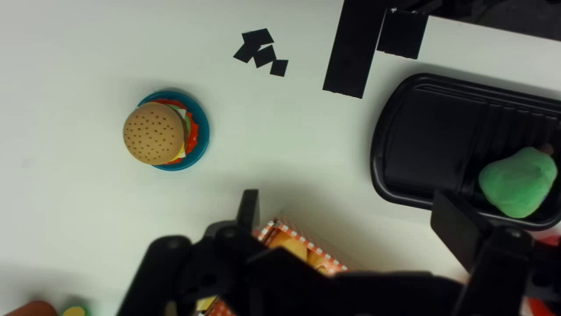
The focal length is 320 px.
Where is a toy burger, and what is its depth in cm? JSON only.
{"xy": [156, 134], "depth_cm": 34.7}
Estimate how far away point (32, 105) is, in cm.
41.4
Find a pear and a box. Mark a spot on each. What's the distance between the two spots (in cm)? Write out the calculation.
Pear: pixel (520, 182), depth ~ 35.6 cm
Box: pixel (302, 239), depth ~ 33.1 cm
Difference in the image plane ~ 24.8 cm
Depth difference = 35.6 - 33.1 = 2.5 cm
Straight-line distance = sqrt(difference in the image plane**2 + depth difference**2) = sqrt(24.8**2 + 2.5**2) = 24.9 cm
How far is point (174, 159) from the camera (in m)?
0.372
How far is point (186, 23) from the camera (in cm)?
38.9
